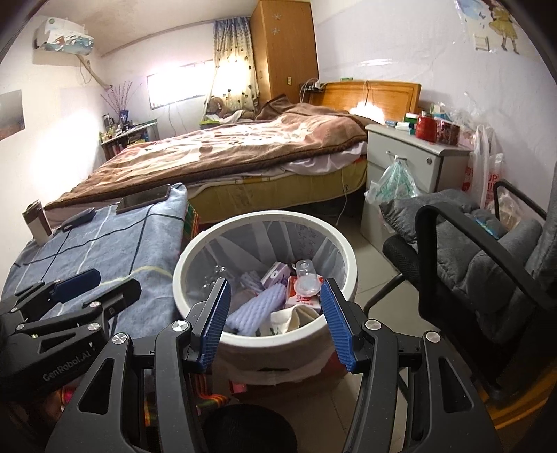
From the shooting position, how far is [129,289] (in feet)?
0.42

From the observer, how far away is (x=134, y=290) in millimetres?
131

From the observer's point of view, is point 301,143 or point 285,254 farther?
point 301,143

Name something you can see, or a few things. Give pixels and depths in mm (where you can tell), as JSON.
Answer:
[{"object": "lavender foam sleeve", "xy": [252, 308], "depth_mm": 269}, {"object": "bed", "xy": [226, 153], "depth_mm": 977}, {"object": "red-and-white carton", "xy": [303, 300]}, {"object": "white nightstand", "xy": [418, 167], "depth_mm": 585}, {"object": "bin", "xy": [195, 254], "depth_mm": 307}, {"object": "grey cushion", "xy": [463, 258]}]

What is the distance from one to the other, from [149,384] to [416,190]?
814 millimetres

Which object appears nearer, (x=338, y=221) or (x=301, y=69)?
(x=338, y=221)

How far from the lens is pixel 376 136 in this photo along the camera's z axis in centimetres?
73.9

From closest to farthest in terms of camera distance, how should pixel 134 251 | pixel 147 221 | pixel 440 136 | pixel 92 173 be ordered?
pixel 134 251, pixel 147 221, pixel 440 136, pixel 92 173

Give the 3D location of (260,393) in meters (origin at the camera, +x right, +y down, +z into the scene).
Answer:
(-0.026, 0.333, 0.352)

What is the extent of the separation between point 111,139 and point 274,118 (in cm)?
198.0

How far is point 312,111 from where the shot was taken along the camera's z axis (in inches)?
59.26

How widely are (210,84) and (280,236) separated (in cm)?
275.4

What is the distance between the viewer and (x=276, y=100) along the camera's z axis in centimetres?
191.7

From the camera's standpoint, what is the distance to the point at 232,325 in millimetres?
241

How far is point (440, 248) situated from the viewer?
0.33 meters

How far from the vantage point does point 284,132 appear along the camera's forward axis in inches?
51.87

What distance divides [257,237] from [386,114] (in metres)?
1.20

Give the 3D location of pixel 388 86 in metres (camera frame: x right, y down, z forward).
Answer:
(0.698, -0.873, 0.933)
